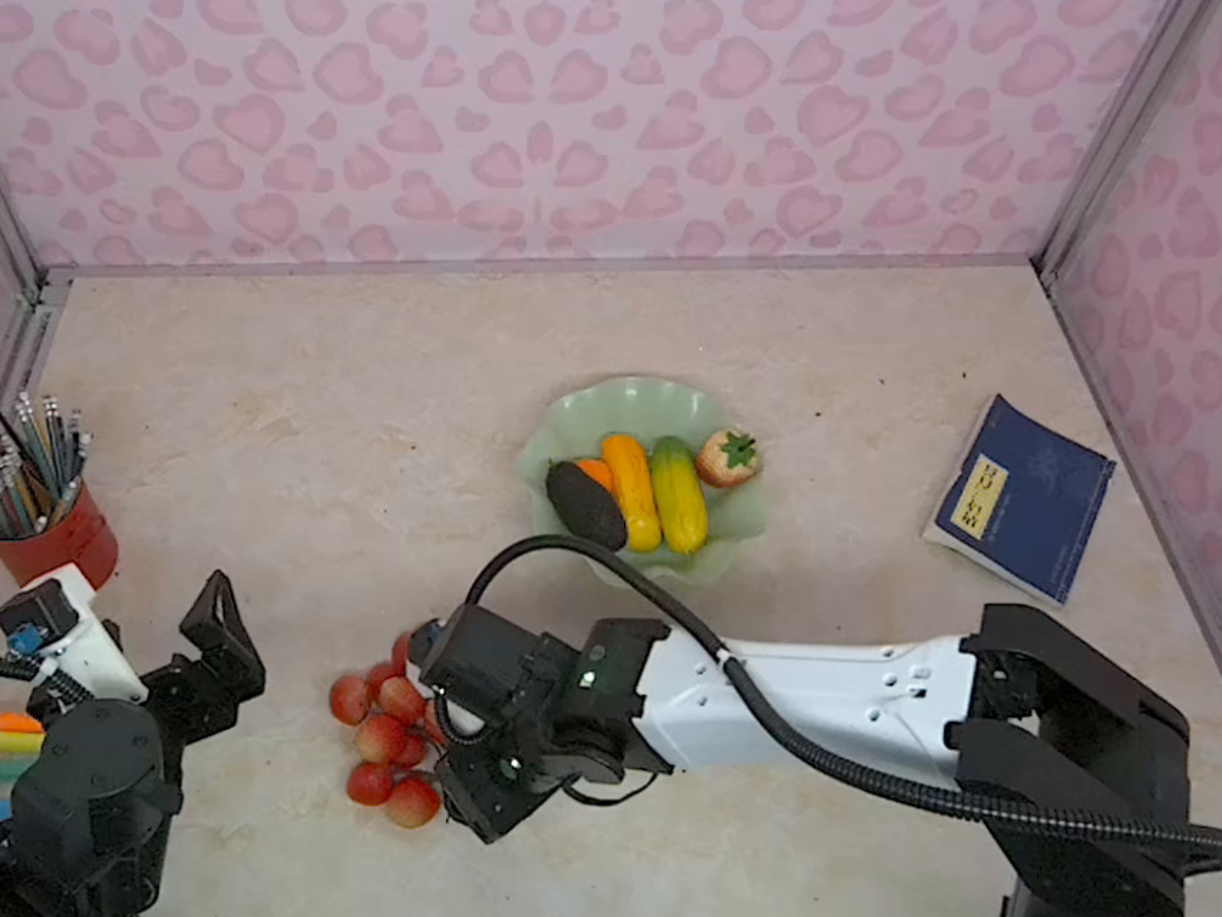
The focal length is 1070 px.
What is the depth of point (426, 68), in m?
1.074
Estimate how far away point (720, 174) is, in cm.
117.5
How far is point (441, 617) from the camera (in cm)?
96.2
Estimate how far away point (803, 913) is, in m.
0.810
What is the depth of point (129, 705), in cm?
55.5
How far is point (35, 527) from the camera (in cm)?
88.5
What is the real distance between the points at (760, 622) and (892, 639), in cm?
11.4
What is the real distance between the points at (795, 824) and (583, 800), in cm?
22.8
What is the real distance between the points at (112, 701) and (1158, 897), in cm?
48.9
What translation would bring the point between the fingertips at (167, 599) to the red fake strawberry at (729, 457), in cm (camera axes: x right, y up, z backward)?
43.8, 7.7, -22.8
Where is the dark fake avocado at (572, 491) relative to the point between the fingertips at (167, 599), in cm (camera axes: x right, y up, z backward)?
29.9, 4.3, -25.4
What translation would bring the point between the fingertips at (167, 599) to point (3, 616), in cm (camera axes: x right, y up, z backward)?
-5.1, 2.1, 13.6
